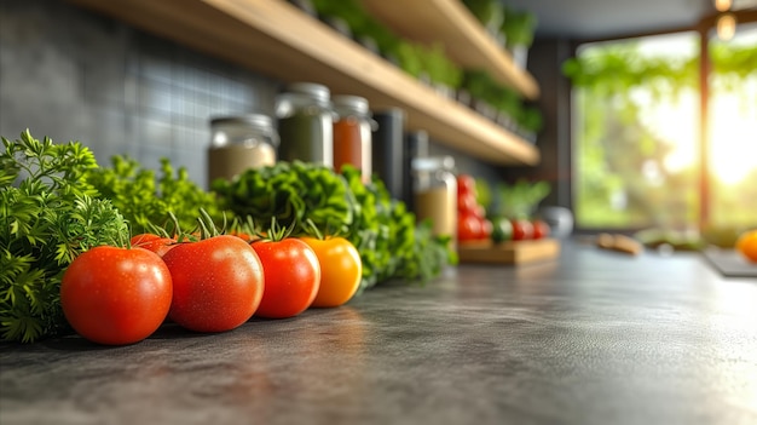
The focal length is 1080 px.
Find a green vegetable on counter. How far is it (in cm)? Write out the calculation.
Pixel: (337, 217)
Edge pixels: (217, 181), (451, 260)
Apparent size = √((451 − 217)² + (260 − 181)²) = 247 px
Real size ≈ 23.1 cm
Depth = focal length × real size / apparent size = 1080 × 23.1 / 247 = 101.0 cm
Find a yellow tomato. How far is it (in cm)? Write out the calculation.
Pixel: (336, 270)
Edge pixels: (334, 237), (337, 305)
Apparent size = √((337 − 334)² + (305 − 237)²) = 68 px
Real size ≈ 5.7 cm
Depth = focal length × real size / apparent size = 1080 × 5.7 / 68 = 90.5 cm
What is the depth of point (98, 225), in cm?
76.4
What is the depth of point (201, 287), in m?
0.766
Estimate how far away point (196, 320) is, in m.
0.780
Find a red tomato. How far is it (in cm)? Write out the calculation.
Pixel: (116, 294)
Edge pixels: (61, 300), (171, 288)
Apparent size = √((171 − 61)² + (300 − 288)²) = 111 px
Real size ≈ 7.4 cm
Depth = focal length × real size / apparent size = 1080 × 7.4 / 111 = 72.0 cm
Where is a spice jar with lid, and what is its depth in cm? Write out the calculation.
Pixel: (437, 194)
Edge pixels: (429, 158), (452, 245)
Apparent size = √((452 − 429)² + (245 − 158)²) = 90 px
Real size ≈ 12.6 cm
Depth = focal length × real size / apparent size = 1080 × 12.6 / 90 = 151.2 cm
